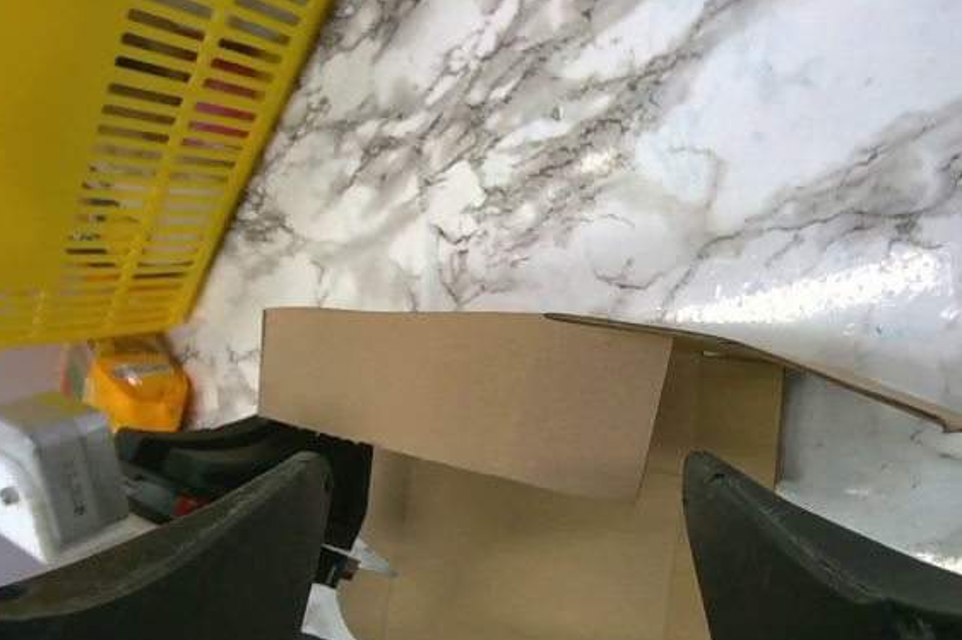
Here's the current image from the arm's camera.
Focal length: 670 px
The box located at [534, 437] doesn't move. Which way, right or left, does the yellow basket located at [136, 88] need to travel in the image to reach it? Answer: right
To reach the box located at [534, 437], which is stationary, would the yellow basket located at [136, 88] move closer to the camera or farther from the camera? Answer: closer
